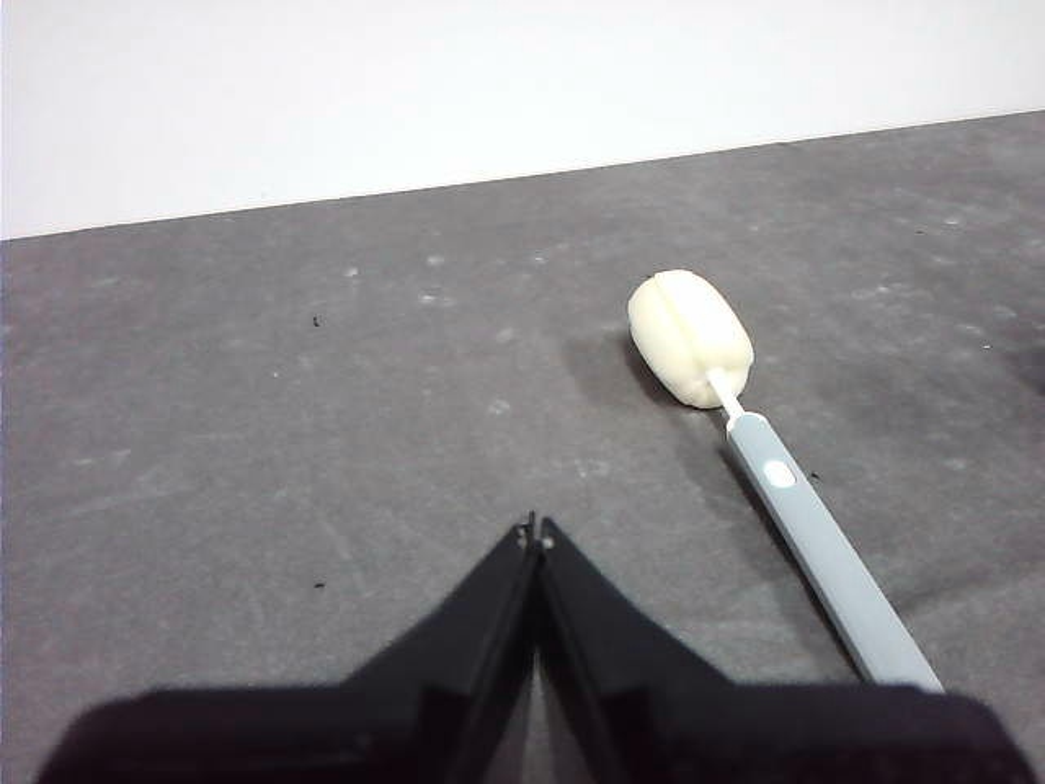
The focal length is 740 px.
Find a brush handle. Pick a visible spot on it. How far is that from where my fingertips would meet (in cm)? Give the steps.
Where the fingertips would meet: pixel (534, 542), depth ≈ 13.3 cm
Brush handle: pixel (887, 654), depth ≈ 23.9 cm
Ahead = object depth - fingertip depth = 23.9 - 13.3 = 10.6 cm
Right of the fingertips ≈ 11.3 cm
Down from the fingertips ≈ 5.7 cm
Distance = √(ahead² + right² + down²) = √(10.6² + 11.3² + 5.7²) = 16.5 cm
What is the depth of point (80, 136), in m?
0.648
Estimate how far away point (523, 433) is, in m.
0.373
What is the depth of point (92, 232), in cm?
67.4
